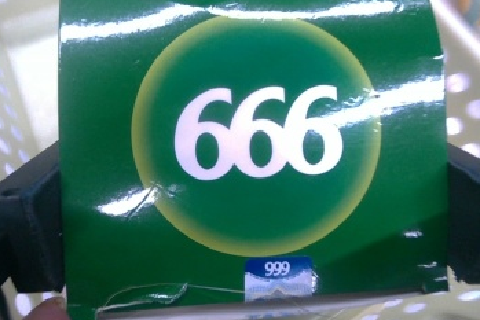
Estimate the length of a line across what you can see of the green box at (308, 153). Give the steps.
Real size ~ 8.8 cm
Opposite edges: (60, 159), (444, 150)
Size in pixels = sqrt((444 - 60)**2 + (159 - 150)**2) = 384 px
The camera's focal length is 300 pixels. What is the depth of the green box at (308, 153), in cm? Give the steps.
Depth = focal length * real size / size in pixels = 300 * 8.8 / 384 = 6.9 cm
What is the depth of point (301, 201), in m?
0.068
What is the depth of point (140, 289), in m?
0.067
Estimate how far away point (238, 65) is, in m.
0.068
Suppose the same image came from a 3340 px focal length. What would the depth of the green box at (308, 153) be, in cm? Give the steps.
Depth = focal length * real size / size in pixels = 3340 * 8.8 / 384 = 76.5 cm
